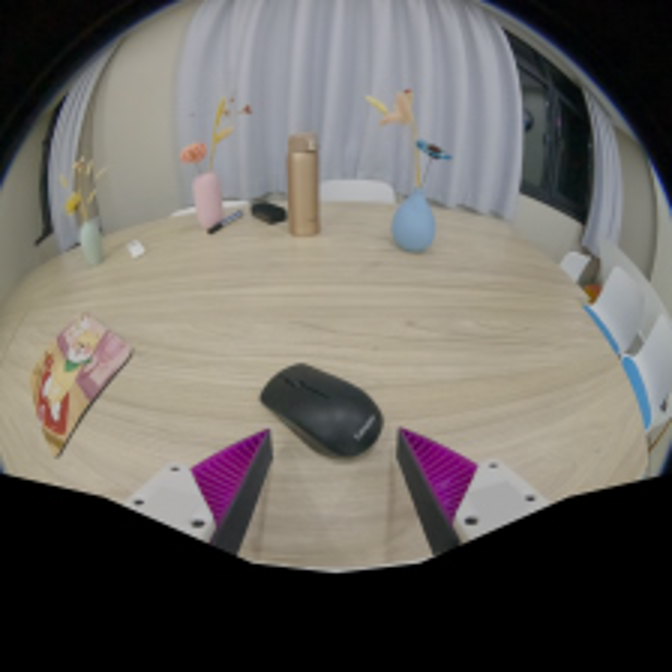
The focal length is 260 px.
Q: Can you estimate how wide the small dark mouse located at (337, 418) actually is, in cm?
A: 5.8 cm
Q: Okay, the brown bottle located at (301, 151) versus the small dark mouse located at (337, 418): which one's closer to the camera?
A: the small dark mouse
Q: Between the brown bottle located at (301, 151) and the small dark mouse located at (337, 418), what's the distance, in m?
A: 0.455 m
